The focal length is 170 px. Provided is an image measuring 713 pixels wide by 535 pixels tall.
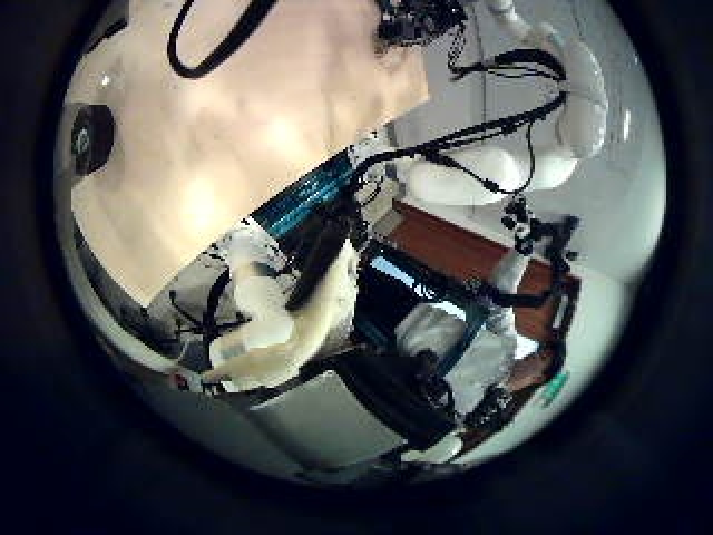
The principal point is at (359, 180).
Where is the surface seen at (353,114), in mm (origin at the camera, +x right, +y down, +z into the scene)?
(-16, -180, 438)

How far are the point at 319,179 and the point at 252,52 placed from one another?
1.175ft

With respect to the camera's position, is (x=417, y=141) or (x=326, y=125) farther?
(x=417, y=141)

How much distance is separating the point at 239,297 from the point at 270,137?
0.312 meters

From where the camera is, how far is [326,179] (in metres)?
0.497

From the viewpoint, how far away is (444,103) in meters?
1.020

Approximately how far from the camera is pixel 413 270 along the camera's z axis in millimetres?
718

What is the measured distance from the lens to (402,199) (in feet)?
6.436

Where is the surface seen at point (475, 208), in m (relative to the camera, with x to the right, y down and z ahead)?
(1.038, 0.239, 1.305)

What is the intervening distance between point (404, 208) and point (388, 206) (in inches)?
7.49

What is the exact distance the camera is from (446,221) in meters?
1.486

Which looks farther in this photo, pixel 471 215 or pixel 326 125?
pixel 471 215

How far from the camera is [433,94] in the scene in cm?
103.9

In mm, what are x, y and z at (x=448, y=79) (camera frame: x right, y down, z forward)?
(573, -652, 889)

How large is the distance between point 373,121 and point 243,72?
1.184 ft

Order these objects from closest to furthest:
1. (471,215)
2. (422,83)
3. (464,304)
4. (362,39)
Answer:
(362,39), (464,304), (422,83), (471,215)

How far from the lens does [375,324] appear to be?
579 mm

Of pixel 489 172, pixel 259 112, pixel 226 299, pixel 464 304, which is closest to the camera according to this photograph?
pixel 489 172

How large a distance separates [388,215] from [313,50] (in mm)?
1843

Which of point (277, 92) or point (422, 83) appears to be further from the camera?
point (422, 83)

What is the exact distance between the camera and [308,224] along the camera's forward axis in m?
0.505

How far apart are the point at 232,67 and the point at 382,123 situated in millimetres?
426

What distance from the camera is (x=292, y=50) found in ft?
0.944
